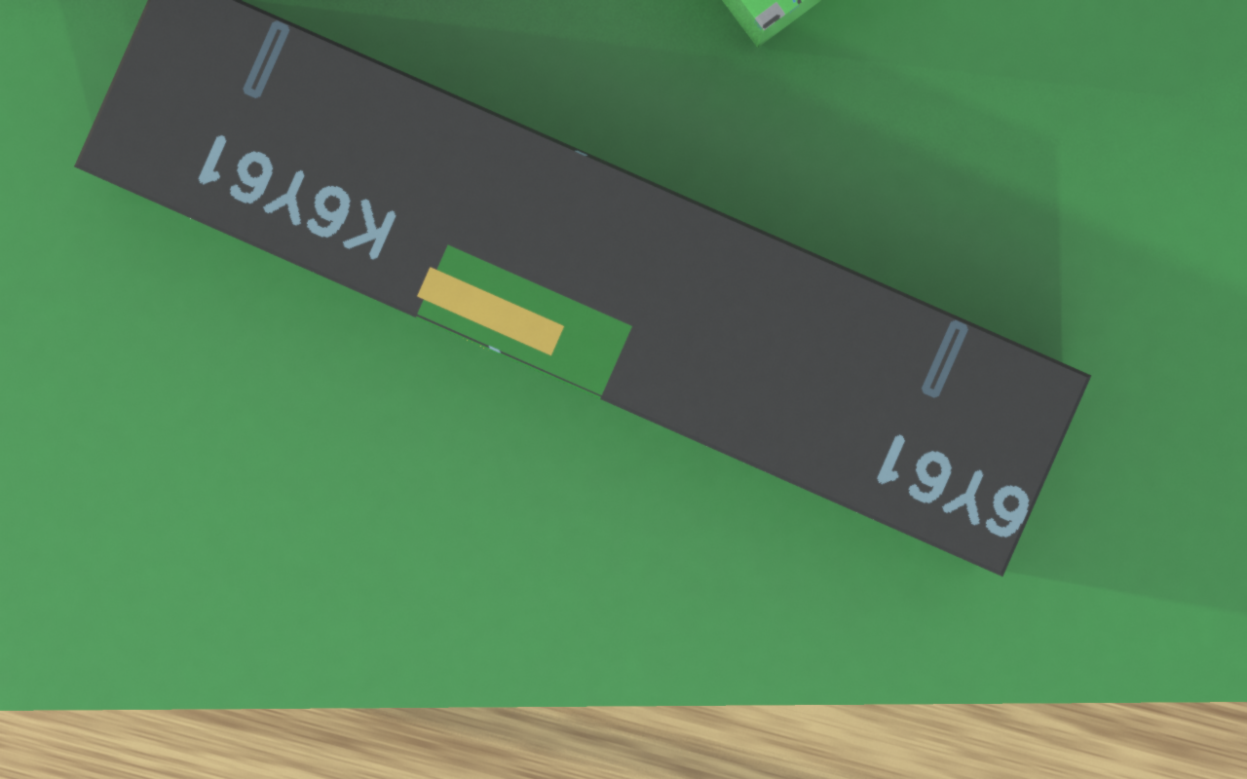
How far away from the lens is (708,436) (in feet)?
1.98

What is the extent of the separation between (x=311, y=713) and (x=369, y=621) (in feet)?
0.83

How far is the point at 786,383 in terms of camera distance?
605mm

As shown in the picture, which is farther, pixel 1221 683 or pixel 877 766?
pixel 877 766

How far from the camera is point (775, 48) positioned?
646 millimetres

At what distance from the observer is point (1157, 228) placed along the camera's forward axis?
646 mm

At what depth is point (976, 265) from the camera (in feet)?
2.12

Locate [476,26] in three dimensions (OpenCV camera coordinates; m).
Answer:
(-0.031, -0.077, 0.646)

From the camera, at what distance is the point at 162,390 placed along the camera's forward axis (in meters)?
0.65

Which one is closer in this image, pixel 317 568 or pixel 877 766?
pixel 317 568

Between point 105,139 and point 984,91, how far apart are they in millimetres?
185

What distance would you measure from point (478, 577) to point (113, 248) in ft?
0.34

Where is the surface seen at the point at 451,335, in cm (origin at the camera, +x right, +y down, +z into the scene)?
(-3.7, -1.2, 64.6)

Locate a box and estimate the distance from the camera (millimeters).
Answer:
(585, 273), 605 millimeters

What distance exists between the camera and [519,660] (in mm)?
645

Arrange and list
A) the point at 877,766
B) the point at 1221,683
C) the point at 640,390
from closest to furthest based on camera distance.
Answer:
the point at 640,390, the point at 1221,683, the point at 877,766

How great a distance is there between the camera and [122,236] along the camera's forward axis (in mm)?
646
